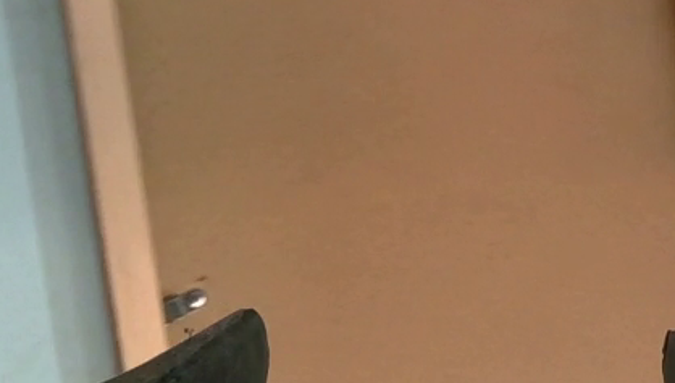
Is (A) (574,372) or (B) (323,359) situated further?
(A) (574,372)

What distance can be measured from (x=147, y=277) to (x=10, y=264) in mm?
45

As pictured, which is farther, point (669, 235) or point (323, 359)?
point (669, 235)

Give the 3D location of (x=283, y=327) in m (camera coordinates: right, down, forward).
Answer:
(-0.021, 0.054, 0.281)

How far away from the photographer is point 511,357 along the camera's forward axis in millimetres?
319

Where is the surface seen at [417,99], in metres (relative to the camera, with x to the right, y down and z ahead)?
(0.037, -0.042, 0.321)

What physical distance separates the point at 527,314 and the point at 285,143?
0.141 meters

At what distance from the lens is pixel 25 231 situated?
0.262 m

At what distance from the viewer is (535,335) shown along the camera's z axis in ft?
1.070

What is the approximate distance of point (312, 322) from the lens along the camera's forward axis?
11.23 inches

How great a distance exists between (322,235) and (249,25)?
8.9 cm

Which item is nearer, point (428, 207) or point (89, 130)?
point (89, 130)

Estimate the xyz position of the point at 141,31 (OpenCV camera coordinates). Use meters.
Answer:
(-0.070, -0.058, 0.280)

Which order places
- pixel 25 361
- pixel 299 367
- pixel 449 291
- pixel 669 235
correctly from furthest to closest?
pixel 669 235 > pixel 449 291 > pixel 299 367 > pixel 25 361

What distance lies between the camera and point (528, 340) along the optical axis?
325mm

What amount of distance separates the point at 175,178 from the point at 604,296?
0.725 ft

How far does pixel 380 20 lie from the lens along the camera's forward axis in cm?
32.0

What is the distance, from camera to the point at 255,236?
283 millimetres

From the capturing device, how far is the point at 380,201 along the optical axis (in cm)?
30.6

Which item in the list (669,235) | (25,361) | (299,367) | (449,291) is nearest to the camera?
(25,361)

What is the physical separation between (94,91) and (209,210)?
0.183 feet

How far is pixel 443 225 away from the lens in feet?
1.036

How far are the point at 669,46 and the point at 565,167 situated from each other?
0.384 feet
